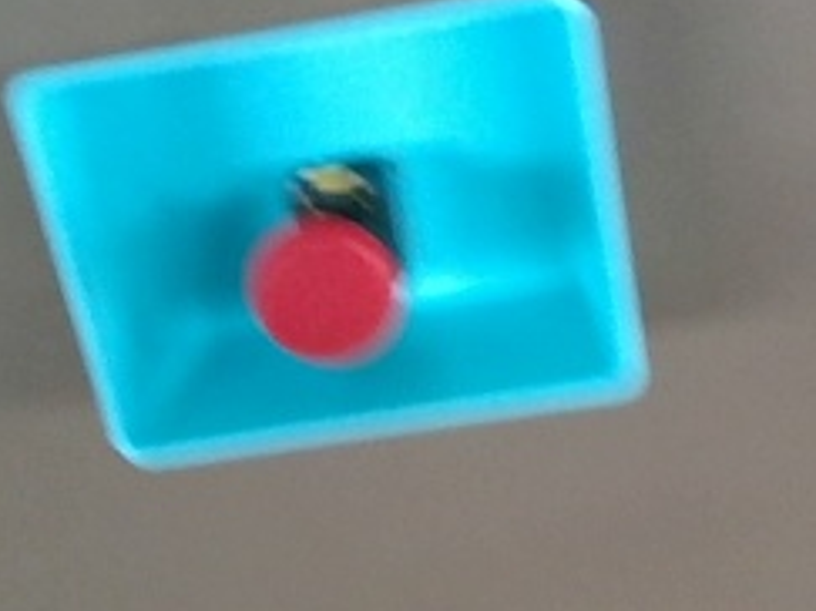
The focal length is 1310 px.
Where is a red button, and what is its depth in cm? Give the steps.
Pixel: (327, 283)
Edges: (272, 235), (385, 348)
Span in the image = sqrt((385 - 272)^2 + (348 - 235)^2) = 160 px
Real span ≈ 4.0 cm
Distance from the camera = focal length * real span / span in the image = 1310 * 4.0 / 160 = 32.8 cm
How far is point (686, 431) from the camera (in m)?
0.422
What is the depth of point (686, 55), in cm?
38.3
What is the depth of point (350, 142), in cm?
38.9
